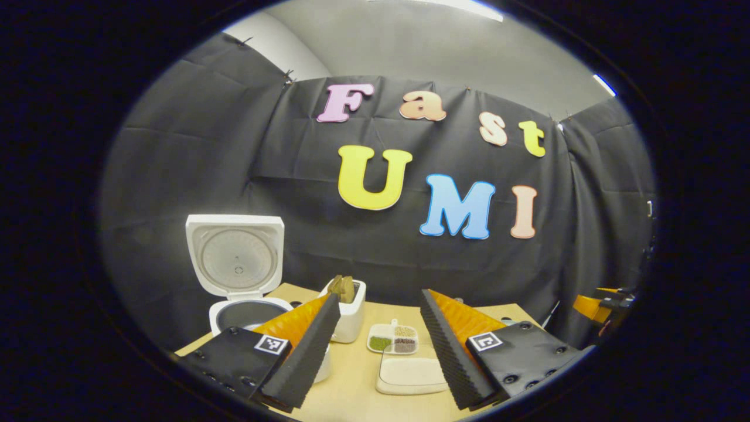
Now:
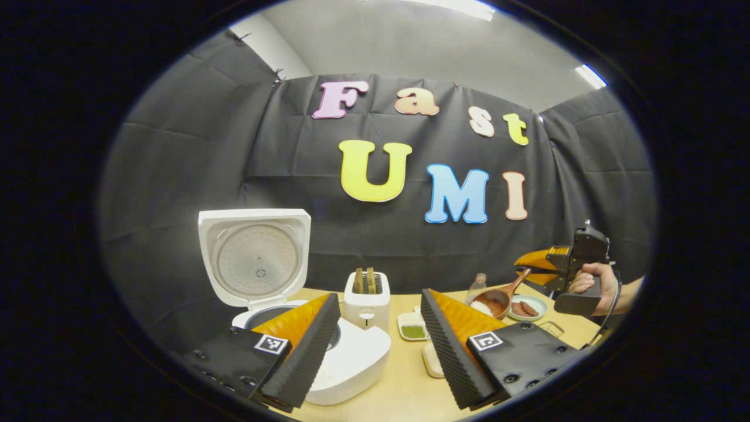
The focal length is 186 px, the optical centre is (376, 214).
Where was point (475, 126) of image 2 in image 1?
[485, 134]
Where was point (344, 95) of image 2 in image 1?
[349, 98]
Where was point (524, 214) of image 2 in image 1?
[531, 233]
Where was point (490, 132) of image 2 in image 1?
[502, 141]
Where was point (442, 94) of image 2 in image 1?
[452, 98]
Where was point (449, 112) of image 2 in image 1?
[457, 118]
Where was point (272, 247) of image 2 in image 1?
[248, 249]
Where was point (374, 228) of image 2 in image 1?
[366, 236]
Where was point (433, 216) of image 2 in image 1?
[429, 228]
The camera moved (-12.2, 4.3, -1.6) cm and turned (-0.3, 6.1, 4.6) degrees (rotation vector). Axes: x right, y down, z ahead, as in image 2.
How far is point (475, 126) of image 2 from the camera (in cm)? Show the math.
Match in image 1: (485, 134)
Lens distortion: too large to triangulate
Estimated depth ≈ 91.0 cm
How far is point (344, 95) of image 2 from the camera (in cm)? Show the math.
Match in image 1: (349, 98)
Lens distortion: too large to triangulate
Estimated depth ≈ 89.9 cm
